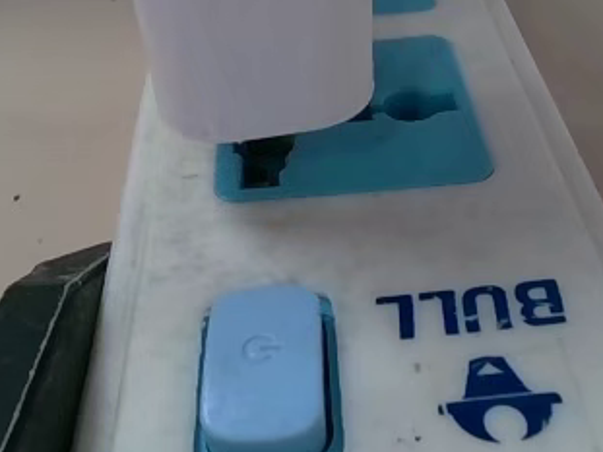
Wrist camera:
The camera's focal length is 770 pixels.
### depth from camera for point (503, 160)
Looks like 8.6 cm.

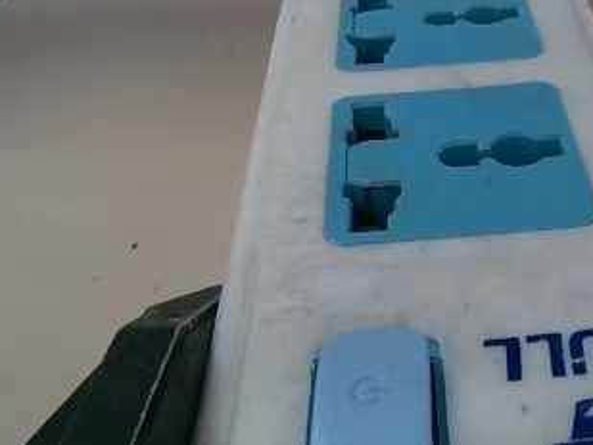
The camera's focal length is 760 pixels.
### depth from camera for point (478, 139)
Looks like 9.8 cm.

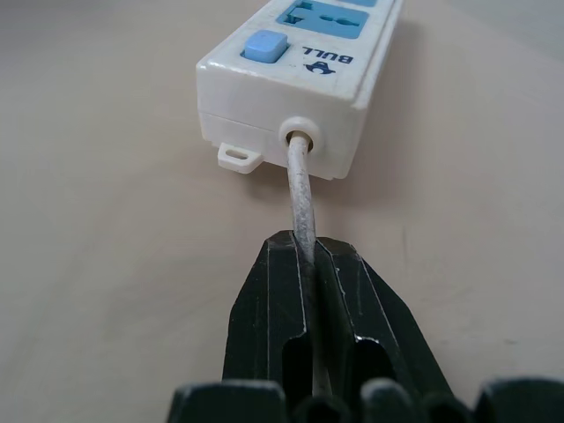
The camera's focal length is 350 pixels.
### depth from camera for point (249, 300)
Looks like 6.6 cm.

